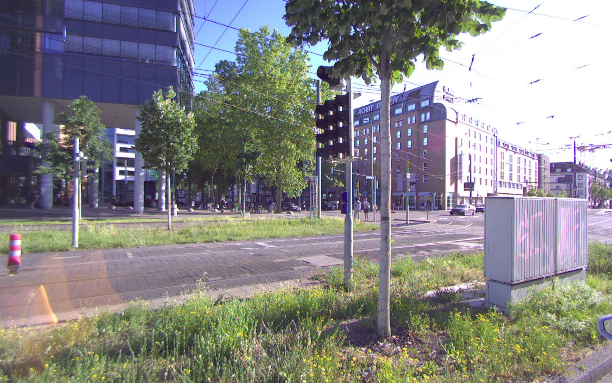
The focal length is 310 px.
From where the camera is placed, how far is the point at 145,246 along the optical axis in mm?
10376

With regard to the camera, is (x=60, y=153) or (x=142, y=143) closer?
(x=142, y=143)

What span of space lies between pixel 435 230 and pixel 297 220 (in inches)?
318

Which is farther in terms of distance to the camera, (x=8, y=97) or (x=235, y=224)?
(x=8, y=97)

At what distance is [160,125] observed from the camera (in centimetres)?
1399

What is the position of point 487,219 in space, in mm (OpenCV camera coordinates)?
(2421, 327, 4230)

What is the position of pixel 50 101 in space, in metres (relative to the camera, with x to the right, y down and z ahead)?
(-23.14, -7.94, 28.17)

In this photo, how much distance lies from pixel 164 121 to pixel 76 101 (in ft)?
38.6

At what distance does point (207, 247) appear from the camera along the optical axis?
33.8ft

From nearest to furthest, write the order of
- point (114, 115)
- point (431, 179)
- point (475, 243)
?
1. point (475, 243)
2. point (114, 115)
3. point (431, 179)

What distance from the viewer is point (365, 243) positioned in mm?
11534

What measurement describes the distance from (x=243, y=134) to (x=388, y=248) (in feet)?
66.1

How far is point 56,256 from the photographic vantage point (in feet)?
27.9

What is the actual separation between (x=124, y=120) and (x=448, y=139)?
6261 cm

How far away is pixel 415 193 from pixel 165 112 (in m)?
68.3

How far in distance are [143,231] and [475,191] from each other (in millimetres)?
72311

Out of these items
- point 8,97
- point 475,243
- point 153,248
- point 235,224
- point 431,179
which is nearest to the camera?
point 475,243

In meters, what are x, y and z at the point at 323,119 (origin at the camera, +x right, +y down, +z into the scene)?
(0.27, -1.31, 5.79)

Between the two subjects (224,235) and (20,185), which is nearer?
(224,235)

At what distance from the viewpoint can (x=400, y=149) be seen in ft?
257

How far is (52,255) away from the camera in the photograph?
8.62 meters

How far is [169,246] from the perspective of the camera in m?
10.5

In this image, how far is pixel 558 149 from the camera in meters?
24.4
